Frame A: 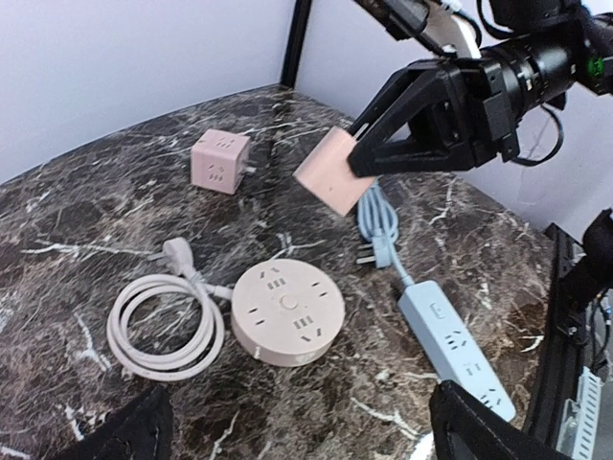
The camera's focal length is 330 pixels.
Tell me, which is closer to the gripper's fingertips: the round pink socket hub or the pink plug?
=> round pink socket hub
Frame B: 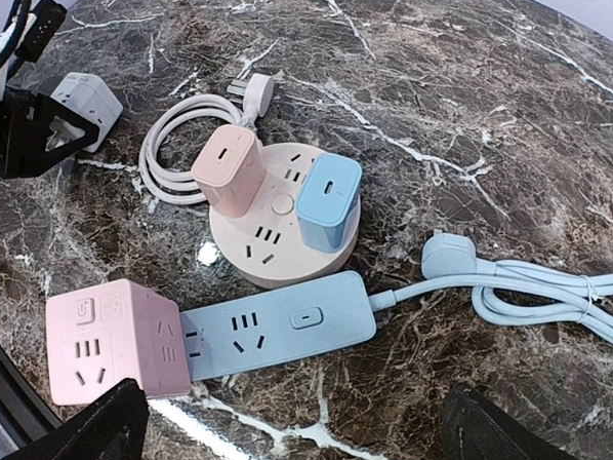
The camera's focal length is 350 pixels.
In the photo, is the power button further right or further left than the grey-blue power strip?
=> left
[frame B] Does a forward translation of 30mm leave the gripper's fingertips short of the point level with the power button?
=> yep
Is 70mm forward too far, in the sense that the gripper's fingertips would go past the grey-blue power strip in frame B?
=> nope
